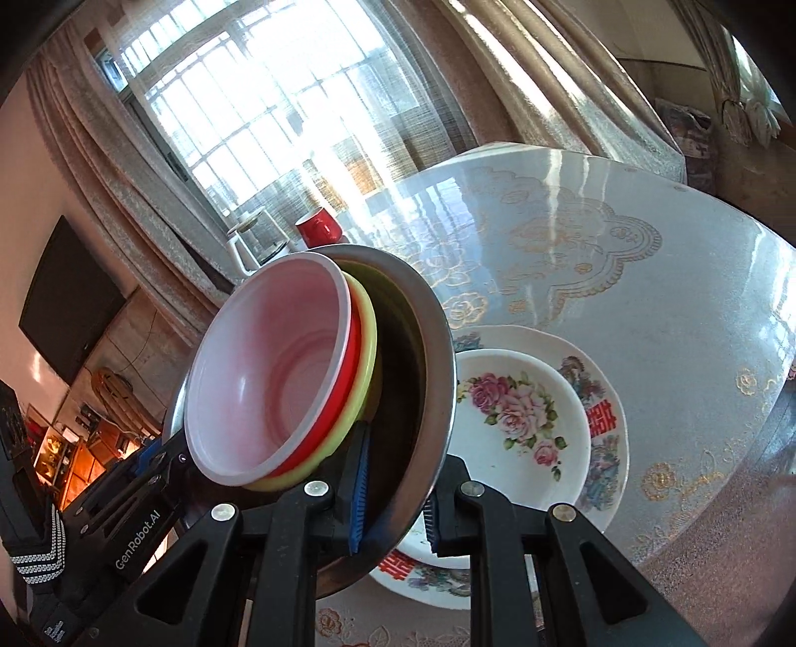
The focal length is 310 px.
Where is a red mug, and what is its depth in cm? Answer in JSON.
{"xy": [319, 230], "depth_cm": 62.3}
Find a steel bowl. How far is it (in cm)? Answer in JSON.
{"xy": [393, 281], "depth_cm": 13.1}
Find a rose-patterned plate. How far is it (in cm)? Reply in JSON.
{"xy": [432, 585], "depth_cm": 13.2}
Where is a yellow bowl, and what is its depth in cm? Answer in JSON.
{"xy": [357, 400], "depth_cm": 11.0}
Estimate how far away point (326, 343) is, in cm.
16.6
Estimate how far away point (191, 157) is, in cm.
101.0
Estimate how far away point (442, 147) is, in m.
0.983
